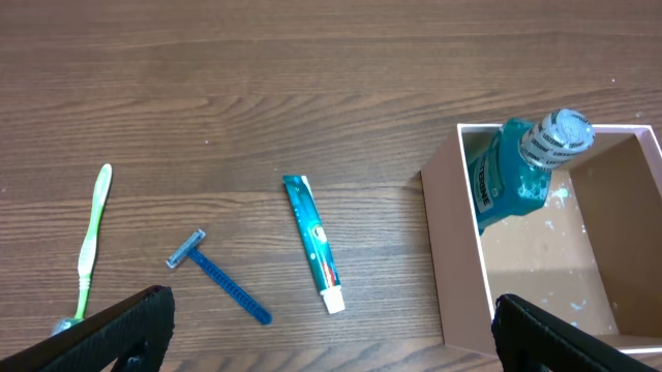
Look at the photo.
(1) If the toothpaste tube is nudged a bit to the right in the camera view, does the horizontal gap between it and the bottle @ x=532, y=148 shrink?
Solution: yes
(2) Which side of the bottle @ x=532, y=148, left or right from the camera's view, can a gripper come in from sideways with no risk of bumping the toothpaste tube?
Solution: right
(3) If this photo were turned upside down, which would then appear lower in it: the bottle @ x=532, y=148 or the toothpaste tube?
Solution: the bottle
